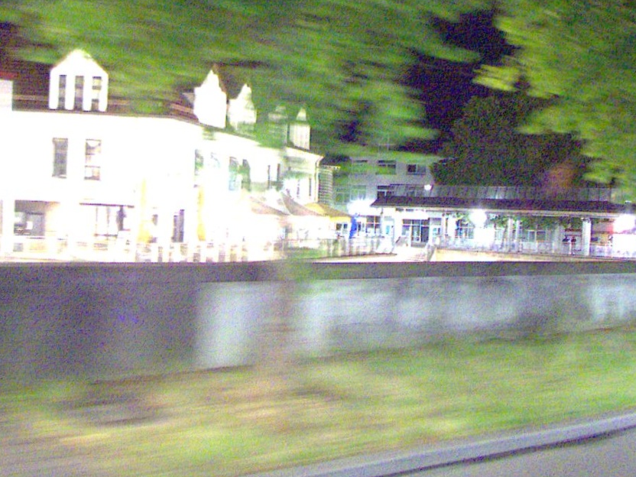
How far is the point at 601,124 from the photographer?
1287 cm

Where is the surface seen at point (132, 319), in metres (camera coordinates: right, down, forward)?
(-1.70, 0.71, 6.74)

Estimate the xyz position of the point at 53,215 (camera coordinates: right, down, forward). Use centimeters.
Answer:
(-1460, -121, 3999)

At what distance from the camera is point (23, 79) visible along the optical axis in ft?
122

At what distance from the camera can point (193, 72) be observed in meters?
6.89

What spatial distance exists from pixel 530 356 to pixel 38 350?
5.59 metres

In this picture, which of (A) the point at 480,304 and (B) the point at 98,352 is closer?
(B) the point at 98,352

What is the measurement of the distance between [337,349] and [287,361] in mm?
2348

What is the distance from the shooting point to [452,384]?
24.5 feet

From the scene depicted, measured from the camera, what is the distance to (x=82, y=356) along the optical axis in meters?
6.42

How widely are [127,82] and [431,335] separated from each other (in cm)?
468

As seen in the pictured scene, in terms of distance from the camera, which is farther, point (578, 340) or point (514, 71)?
point (514, 71)

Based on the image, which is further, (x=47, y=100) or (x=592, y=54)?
(x=47, y=100)

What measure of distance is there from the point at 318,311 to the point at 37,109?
1260 inches

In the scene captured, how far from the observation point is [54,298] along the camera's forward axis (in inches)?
244

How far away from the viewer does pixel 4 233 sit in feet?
119

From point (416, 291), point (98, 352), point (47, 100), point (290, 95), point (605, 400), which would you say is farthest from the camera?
point (47, 100)

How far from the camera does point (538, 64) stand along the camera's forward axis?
11.3 meters

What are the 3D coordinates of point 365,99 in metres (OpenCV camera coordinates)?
(0.35, -1.07, 6.23)

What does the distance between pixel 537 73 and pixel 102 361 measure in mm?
9266

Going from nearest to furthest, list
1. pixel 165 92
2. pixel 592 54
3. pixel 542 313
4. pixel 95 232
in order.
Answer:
pixel 165 92, pixel 592 54, pixel 542 313, pixel 95 232

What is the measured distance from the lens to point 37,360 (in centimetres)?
610

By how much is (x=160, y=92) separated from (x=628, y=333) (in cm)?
719
